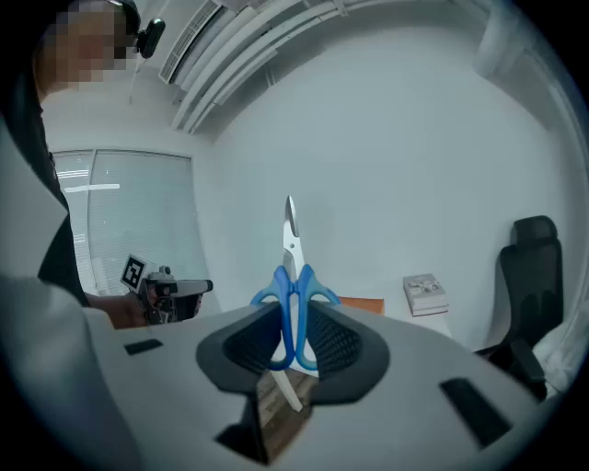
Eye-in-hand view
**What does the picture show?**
It shows a gripper at a pair of blue-handled scissors in a pale-walled room, with a person on the left and an office chair on the right.

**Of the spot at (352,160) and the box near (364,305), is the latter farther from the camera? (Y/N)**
N.

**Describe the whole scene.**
A fisheye view shows a gripper with dark, textured fingers around blue-handled scissors pointing upward. Behind it is a plain pale wall, with a black office chair on the right and a white box-like item near the middle right. On the left, a person with a blurred face stands by a window with blinds, holding a device with a square black-and-white marker.

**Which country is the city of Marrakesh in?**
Marrakesh is in Morocco.

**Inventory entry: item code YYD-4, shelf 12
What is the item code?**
YYD-4

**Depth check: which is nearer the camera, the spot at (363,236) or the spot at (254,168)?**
The spot at (363,236).

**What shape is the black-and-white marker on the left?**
Square

